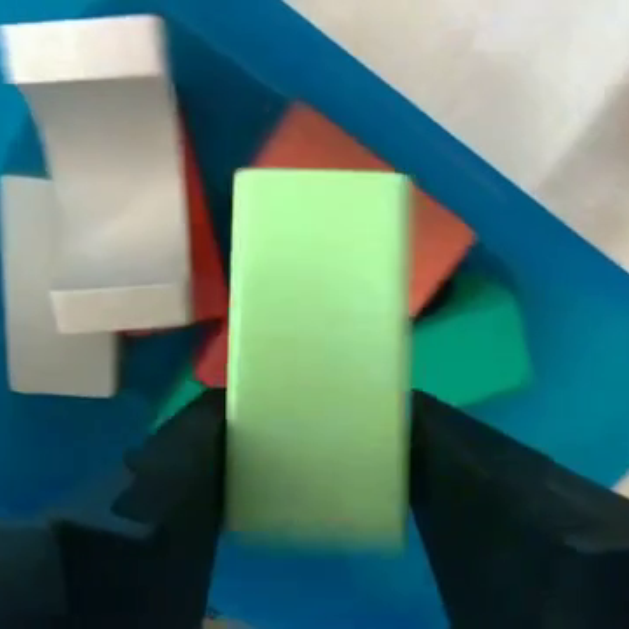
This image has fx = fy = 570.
Based on the photo, the length of the light green block at (320, 352) is estimated at 5.9 centimetres.
The light green block at (320, 352) lies at roughly 8.9 centimetres from the camera.
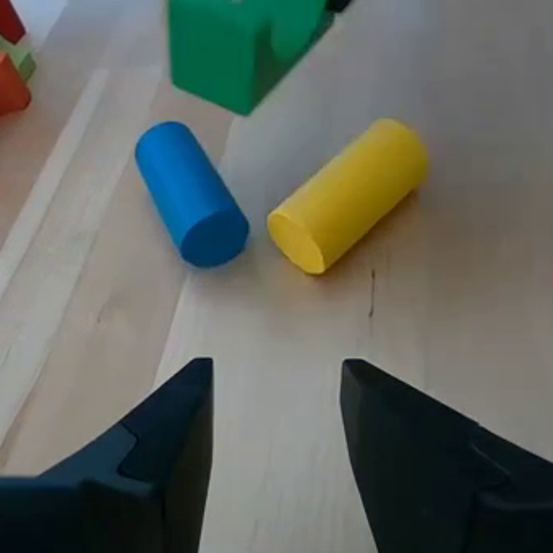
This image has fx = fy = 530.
Based on the photo, the length of the yellow cylinder at (346, 195) is estimated at 6.6 centimetres.
The yellow cylinder at (346, 195) lies at roughly 18.8 centimetres from the camera.
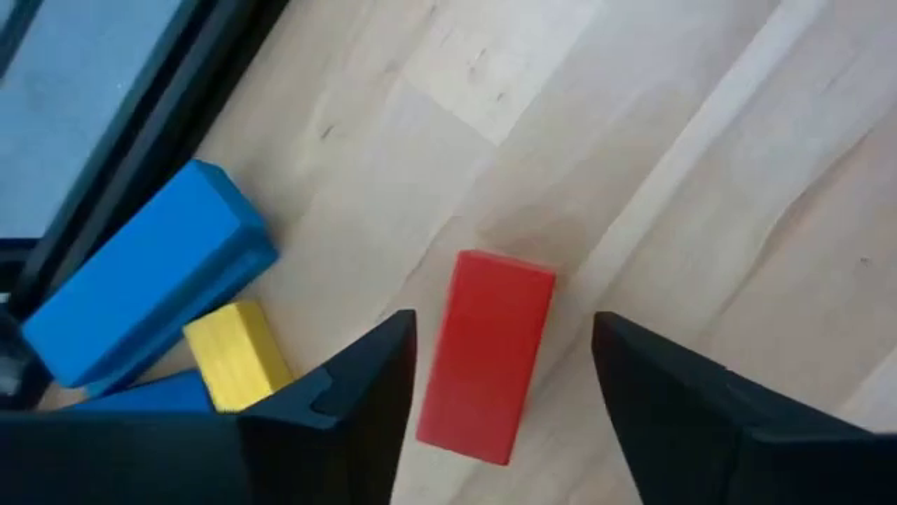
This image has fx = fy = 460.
Based on the photo, the length of the red rectangular block at (482, 357) is estimated at 6.0 centimetres.
The yellow block at (240, 349) lies at roughly 16.2 centimetres from the camera.
